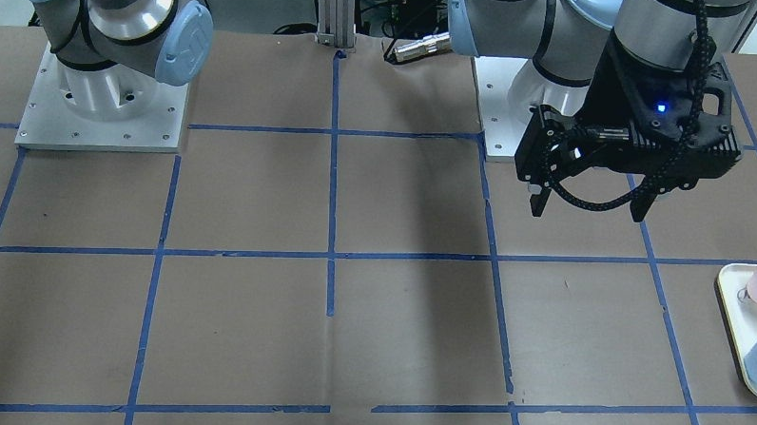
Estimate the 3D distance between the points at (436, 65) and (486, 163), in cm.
23.1
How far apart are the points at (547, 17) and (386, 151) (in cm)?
30.9
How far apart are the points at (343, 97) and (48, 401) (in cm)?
66.5
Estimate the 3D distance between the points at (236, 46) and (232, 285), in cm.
49.8
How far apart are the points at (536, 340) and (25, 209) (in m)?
0.772
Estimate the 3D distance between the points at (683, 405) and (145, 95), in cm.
93.3
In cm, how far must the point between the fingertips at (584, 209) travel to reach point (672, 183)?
7.5
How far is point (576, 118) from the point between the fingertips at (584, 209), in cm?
10.7
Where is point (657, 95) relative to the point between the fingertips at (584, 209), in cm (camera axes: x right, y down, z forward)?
0.4, -5.5, -15.0
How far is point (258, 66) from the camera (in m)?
1.157
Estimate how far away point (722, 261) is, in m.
0.991
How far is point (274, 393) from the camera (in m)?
0.859
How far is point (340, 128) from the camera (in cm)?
109.2
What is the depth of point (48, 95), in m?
1.086
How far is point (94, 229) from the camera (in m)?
0.976
